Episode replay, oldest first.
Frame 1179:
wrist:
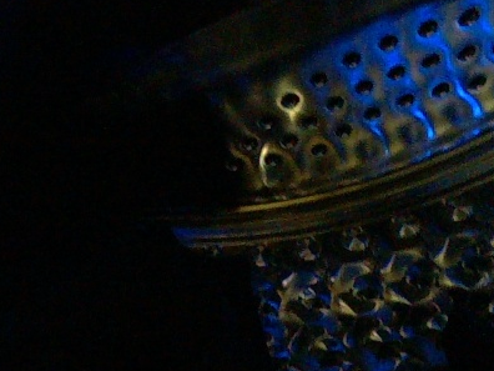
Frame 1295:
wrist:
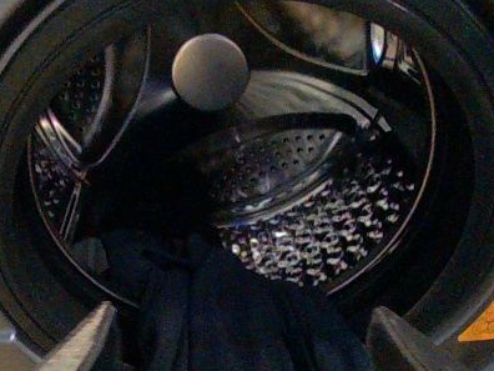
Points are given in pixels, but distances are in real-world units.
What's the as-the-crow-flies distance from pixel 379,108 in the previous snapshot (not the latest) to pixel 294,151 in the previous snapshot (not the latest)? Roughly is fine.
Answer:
~61 millimeters
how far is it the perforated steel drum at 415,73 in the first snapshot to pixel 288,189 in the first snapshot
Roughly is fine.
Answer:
Around 107 millimeters.
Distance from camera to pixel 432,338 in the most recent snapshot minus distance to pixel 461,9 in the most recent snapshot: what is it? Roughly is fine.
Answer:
It's 140 millimeters farther away.
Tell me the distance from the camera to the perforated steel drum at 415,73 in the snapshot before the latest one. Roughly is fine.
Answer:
Approximately 320 millimeters.
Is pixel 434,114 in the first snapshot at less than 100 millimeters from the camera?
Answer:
No.
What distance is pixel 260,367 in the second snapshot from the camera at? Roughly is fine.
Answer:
It's about 421 millimeters away.
